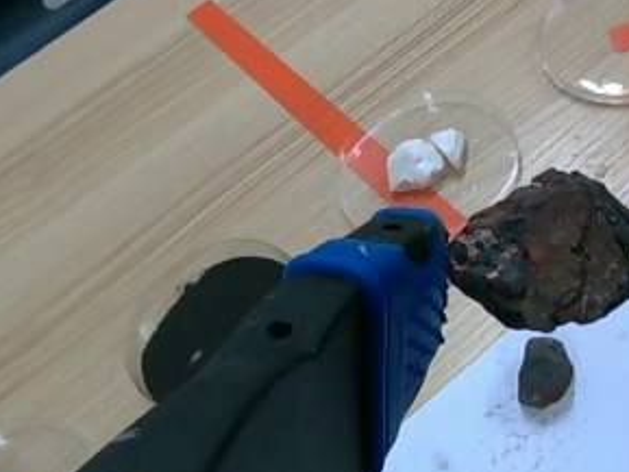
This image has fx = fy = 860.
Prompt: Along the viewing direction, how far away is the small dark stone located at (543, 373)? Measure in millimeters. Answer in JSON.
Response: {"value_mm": 323}

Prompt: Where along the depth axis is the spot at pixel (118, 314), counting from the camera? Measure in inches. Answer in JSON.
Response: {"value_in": 17.5}

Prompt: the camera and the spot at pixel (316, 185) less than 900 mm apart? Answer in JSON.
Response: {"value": true}

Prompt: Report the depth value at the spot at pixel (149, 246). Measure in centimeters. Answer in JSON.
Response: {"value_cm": 46.5}

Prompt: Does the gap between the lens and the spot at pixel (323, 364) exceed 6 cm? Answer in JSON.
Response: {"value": true}

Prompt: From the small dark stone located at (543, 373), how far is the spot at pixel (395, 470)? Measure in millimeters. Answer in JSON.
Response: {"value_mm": 71}

